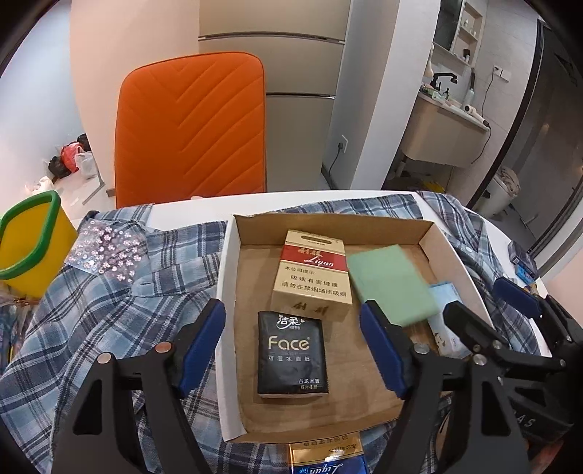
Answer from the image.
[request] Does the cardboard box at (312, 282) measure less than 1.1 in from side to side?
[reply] no
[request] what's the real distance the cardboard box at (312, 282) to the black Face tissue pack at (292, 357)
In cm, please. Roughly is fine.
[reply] about 6 cm
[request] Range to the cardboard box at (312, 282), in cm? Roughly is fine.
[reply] about 16 cm
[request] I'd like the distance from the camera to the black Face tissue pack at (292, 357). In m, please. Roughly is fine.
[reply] about 0.14 m
